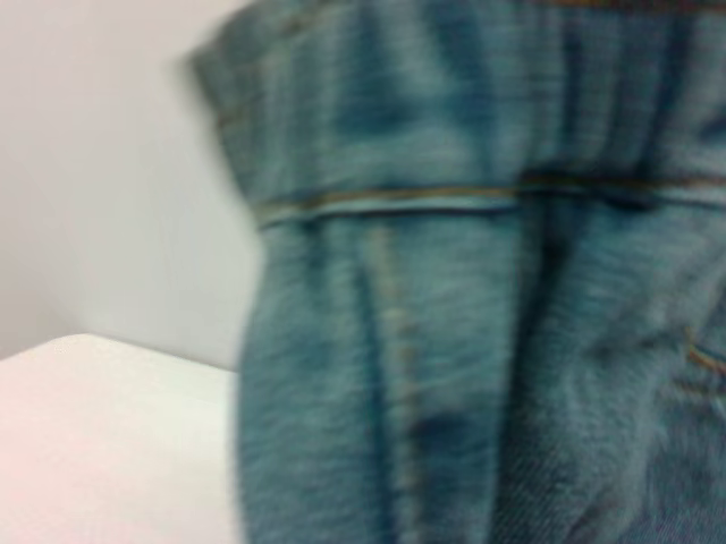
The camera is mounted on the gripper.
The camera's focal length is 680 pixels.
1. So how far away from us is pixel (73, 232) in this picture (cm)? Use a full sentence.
The camera sees pixel (73, 232) at a depth of 58.5 cm.
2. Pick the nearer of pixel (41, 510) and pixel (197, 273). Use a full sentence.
Looking at pixel (41, 510) and pixel (197, 273), the camera sits closer to pixel (41, 510).
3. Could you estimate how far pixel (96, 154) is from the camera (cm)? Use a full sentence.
In camera coordinates, pixel (96, 154) has a depth of 53.2 cm.
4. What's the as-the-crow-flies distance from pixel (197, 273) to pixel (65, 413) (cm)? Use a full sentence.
Going straight from pixel (197, 273) to pixel (65, 413) covers 13.9 cm.
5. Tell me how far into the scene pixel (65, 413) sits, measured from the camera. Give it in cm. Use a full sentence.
From where the picture was taken, pixel (65, 413) is about 51.1 cm away.
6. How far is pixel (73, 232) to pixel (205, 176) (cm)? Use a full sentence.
The Euclidean distance from pixel (73, 232) to pixel (205, 176) measures 16.8 cm.
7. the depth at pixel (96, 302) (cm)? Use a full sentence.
Pixel (96, 302) lies at roughly 60.9 cm from the camera.
